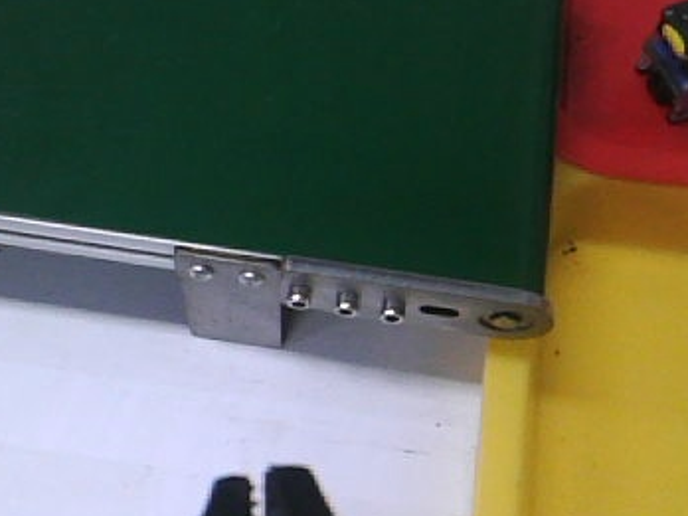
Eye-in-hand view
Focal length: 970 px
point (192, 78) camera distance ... 311 mm
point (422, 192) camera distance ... 297 mm
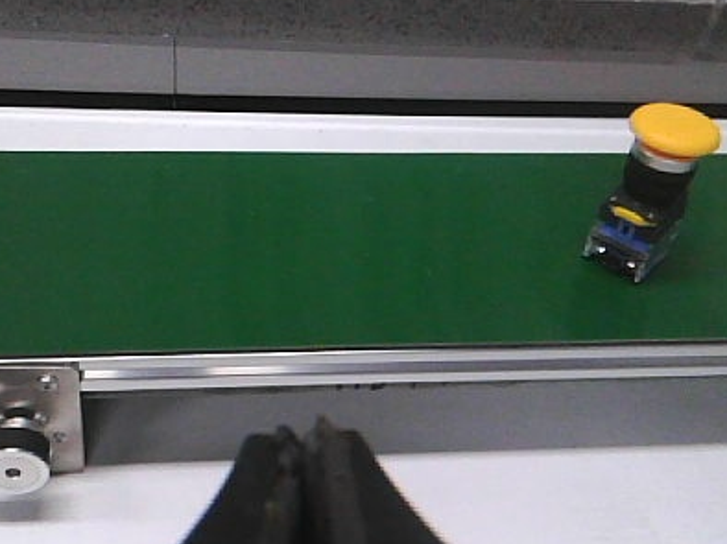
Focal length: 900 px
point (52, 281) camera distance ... 388 mm
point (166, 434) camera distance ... 419 mm
